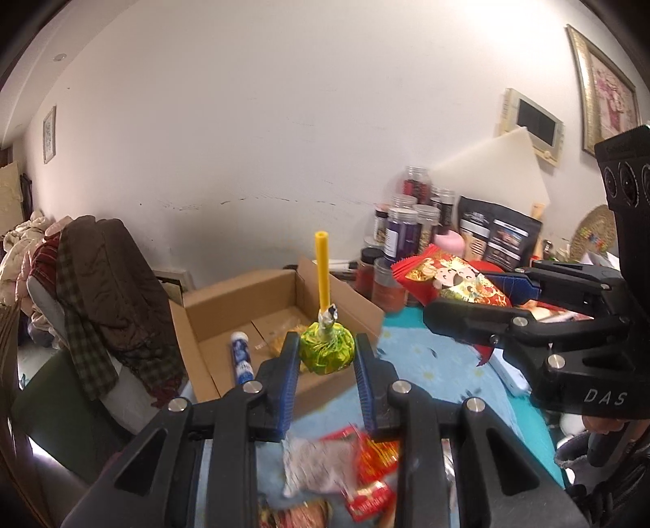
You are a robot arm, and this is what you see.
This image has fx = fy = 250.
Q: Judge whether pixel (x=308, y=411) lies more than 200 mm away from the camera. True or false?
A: true
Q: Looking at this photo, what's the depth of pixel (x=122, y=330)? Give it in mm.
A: Somewhere near 580 mm.
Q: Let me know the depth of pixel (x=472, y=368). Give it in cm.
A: Estimated at 37.7 cm.
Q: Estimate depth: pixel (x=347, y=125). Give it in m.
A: Its depth is about 0.549 m.
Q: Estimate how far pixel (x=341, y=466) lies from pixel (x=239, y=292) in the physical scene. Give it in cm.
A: ~33.7 cm
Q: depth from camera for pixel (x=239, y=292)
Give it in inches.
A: Close to 17.3 in.
